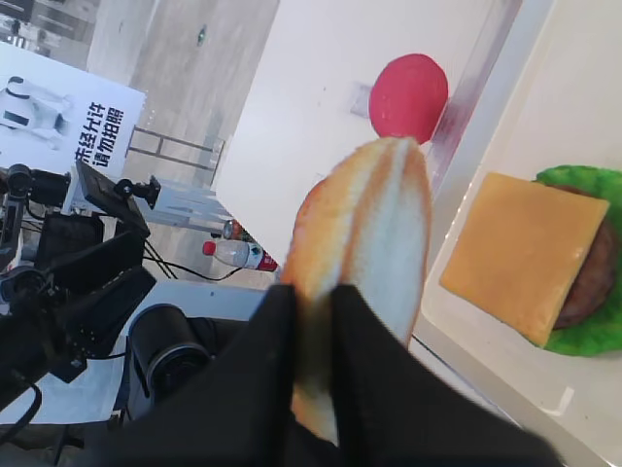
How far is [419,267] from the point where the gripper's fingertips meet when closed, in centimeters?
4.9

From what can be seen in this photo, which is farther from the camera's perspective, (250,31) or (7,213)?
(250,31)

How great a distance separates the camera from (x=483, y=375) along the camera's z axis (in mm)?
352

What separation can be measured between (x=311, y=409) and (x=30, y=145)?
2.818 meters

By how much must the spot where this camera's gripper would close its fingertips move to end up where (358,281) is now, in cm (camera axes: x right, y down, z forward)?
(1.2, -0.9, 0.1)

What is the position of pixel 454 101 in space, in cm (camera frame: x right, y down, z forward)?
(12.5, -10.3, 42.3)

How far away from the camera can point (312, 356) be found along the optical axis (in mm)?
113

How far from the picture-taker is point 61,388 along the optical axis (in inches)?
55.00

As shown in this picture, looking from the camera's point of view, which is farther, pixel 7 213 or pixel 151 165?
pixel 151 165

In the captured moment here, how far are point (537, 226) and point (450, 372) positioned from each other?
14.7 cm

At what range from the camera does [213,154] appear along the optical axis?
306.6cm

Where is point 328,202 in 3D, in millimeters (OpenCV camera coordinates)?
(4, -4, 122)

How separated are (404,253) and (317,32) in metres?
0.559

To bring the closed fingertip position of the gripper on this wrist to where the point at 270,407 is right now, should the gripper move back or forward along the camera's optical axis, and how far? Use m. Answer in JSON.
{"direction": "back", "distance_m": 0.054}

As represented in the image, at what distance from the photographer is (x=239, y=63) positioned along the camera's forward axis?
3.011 m

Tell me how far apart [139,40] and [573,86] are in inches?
193.15

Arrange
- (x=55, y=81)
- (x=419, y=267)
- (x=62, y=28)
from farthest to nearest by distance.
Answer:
(x=62, y=28), (x=55, y=81), (x=419, y=267)

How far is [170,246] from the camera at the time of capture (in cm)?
351.3

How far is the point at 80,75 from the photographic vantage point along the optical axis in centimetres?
248.3

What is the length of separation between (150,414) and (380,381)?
3.4cm

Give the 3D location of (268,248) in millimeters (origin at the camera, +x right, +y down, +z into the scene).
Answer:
(-61, 41, 637)

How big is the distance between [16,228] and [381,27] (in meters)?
1.327

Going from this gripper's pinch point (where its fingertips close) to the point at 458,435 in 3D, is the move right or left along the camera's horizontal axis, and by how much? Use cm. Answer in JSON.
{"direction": "right", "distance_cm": 1.8}

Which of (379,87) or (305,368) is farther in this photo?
(379,87)

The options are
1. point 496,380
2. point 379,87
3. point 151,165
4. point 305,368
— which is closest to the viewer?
point 305,368

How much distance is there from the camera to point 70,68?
245.0 cm

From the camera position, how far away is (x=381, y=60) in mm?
526
